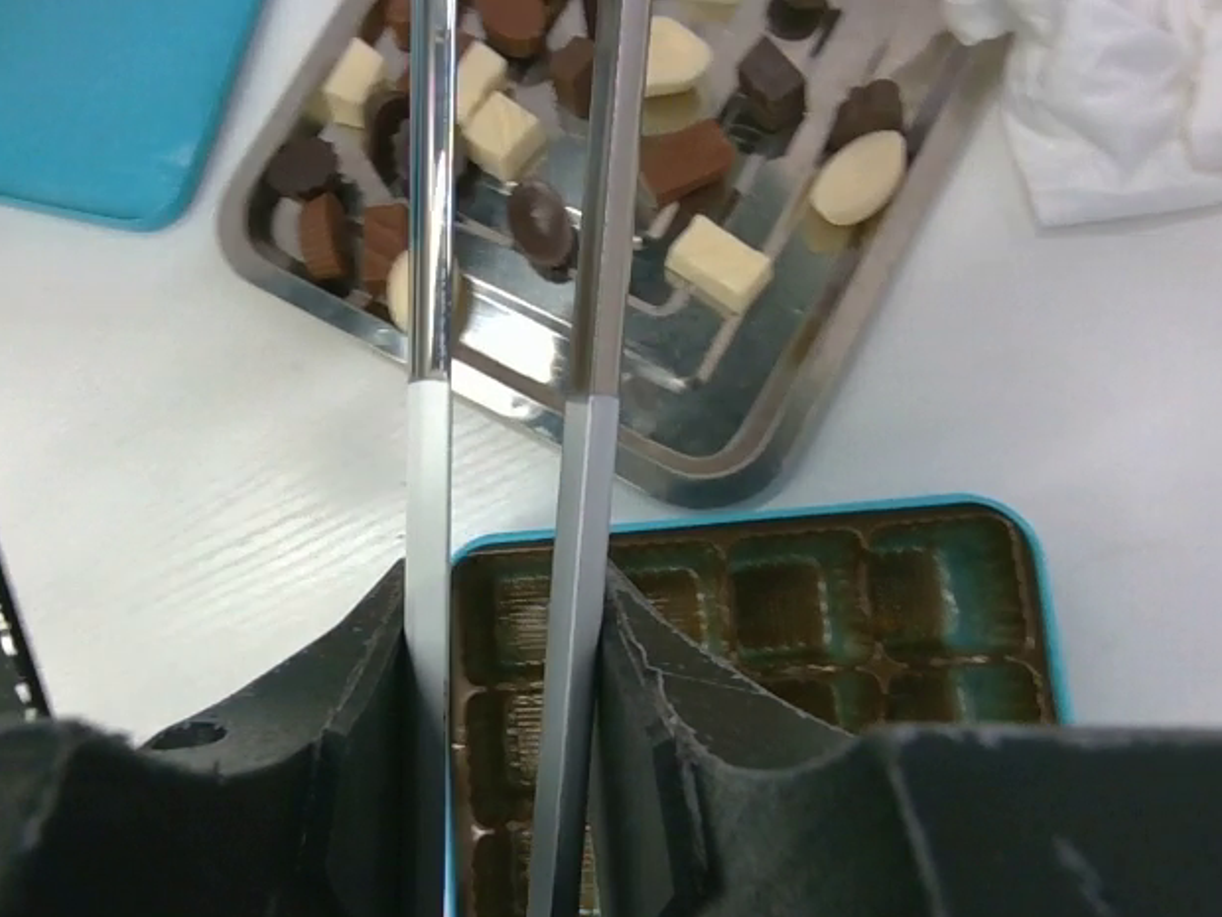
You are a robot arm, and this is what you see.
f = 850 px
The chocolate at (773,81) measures 3 centimeters across.
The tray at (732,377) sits 32 centimeters from the camera.
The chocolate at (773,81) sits 32 centimeters from the camera.
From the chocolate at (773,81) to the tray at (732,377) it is 11 centimeters.
